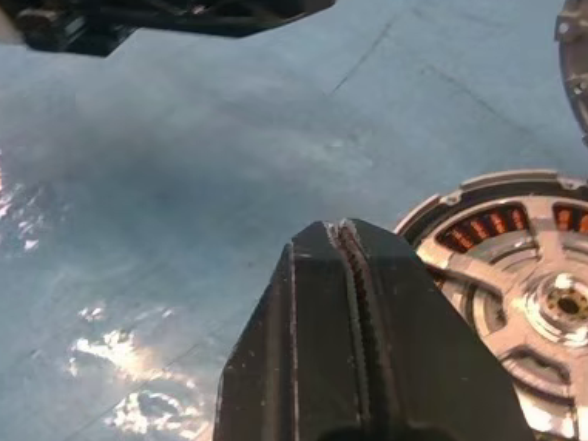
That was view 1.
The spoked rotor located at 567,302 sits 15.5 cm from the camera.
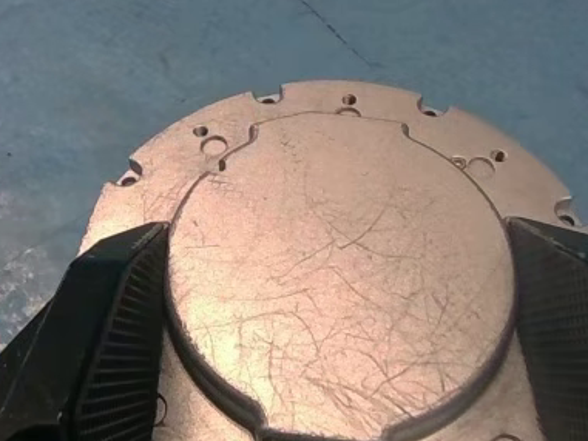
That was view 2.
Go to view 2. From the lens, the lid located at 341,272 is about 9.5 cm away.
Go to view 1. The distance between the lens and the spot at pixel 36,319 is 20.4 cm.
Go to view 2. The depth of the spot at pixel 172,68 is 18.5 cm.
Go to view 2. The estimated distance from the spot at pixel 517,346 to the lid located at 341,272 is 2.9 cm.
